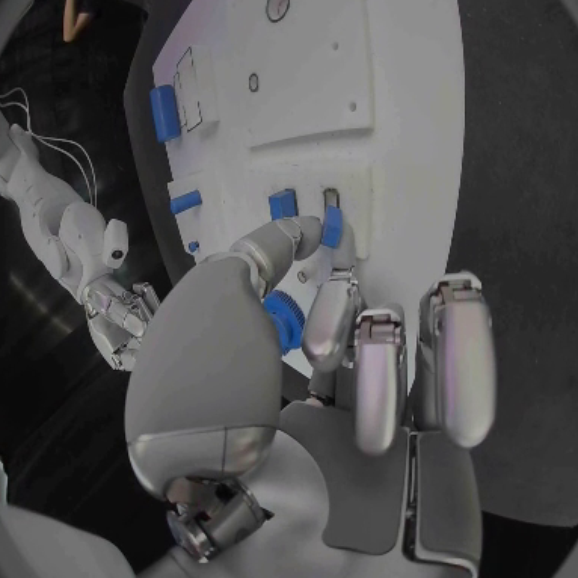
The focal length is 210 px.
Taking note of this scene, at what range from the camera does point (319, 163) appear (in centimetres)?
12.6

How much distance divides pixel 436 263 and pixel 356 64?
0.346ft

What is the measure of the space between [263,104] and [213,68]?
0.279 ft

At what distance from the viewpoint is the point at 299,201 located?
148mm

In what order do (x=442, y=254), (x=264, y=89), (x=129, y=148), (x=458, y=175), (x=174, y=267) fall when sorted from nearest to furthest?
(x=458, y=175)
(x=442, y=254)
(x=264, y=89)
(x=174, y=267)
(x=129, y=148)

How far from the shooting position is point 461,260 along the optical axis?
9.7 centimetres

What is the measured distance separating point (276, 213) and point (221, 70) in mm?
133

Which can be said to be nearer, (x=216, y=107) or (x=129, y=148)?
(x=216, y=107)

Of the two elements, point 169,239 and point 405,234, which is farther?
point 169,239

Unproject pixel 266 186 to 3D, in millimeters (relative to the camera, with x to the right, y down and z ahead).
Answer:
(-19, -67, 162)

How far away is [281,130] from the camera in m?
0.13

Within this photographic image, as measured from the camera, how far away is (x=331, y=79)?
0.10m

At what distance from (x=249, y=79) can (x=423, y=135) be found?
13.0 centimetres

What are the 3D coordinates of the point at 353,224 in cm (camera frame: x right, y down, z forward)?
(4.2, -3.4, 12.7)

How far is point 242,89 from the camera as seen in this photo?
0.14m

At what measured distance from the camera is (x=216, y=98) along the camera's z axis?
165 millimetres

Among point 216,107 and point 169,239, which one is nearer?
point 216,107

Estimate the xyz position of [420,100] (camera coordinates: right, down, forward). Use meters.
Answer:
(0.068, -0.080, 0.077)

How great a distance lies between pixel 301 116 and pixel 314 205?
0.05 meters

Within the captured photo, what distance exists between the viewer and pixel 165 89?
7.29 inches

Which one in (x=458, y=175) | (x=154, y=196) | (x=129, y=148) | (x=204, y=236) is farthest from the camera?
(x=129, y=148)

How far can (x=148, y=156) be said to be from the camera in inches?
13.19

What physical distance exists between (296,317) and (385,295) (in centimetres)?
9.2
